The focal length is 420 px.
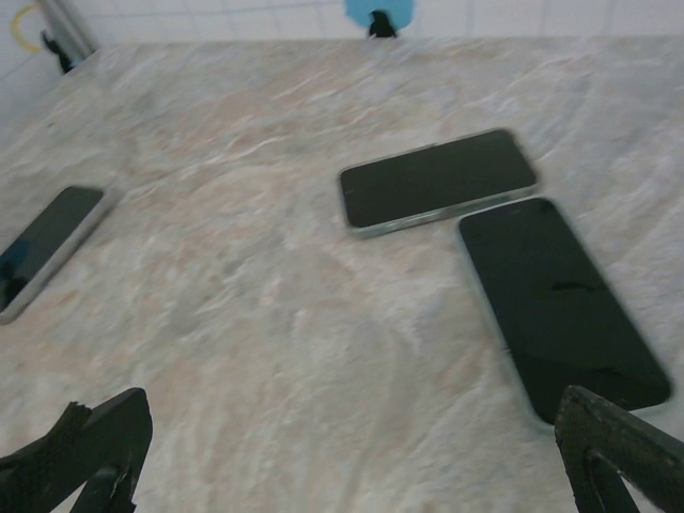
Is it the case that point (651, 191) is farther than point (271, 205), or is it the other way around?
point (271, 205)

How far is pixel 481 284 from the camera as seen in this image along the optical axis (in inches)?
10.18

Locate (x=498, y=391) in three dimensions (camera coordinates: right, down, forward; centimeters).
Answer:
(8.4, 7.4, 22.8)

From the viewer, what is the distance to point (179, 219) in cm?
38.1

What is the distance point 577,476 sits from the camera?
86 millimetres

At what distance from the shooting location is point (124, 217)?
401mm

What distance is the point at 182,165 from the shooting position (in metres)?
0.43

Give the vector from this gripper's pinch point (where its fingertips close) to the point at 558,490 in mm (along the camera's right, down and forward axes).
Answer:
(98, 75, 100)

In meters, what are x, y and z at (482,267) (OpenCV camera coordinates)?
(0.087, 0.007, 0.266)

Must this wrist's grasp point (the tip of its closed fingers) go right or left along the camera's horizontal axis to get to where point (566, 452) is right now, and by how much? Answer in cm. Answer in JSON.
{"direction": "right", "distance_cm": 4.6}

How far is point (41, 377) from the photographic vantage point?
0.31m

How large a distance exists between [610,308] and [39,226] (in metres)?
0.48

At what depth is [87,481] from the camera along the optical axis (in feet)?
0.26

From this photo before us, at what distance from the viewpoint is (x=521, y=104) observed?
1.224ft

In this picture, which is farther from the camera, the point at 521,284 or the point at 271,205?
the point at 271,205

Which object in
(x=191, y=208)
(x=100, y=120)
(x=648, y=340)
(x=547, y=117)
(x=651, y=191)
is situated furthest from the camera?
(x=100, y=120)

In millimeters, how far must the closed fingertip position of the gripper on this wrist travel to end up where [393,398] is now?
153

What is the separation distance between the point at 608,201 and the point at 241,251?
0.27 m

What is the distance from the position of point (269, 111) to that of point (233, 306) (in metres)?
0.25

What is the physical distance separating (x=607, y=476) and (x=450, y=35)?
518 mm

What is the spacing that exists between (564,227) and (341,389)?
0.576 feet

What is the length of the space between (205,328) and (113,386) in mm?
72

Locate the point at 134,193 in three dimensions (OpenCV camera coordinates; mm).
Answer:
(-215, -64, 422)

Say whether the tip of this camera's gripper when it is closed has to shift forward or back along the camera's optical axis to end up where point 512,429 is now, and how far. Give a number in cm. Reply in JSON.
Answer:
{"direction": "forward", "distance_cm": 12.0}

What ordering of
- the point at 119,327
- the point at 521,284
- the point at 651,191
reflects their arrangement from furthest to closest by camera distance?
the point at 119,327 > the point at 651,191 > the point at 521,284

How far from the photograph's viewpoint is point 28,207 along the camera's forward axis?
1.483ft

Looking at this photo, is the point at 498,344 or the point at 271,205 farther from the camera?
the point at 271,205
